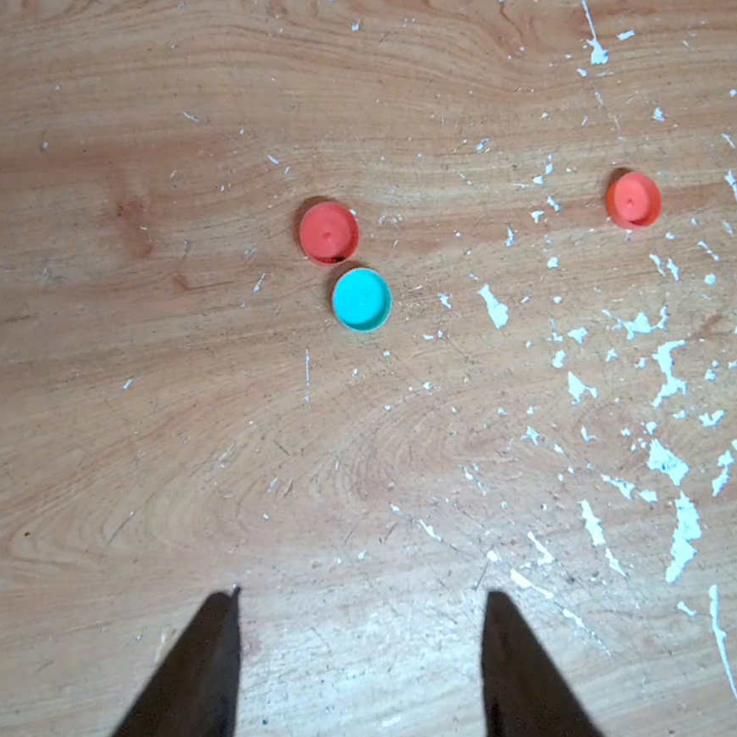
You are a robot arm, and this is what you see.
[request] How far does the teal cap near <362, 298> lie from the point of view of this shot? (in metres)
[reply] 0.252 metres.
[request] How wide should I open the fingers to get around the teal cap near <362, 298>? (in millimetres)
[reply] 28 millimetres.
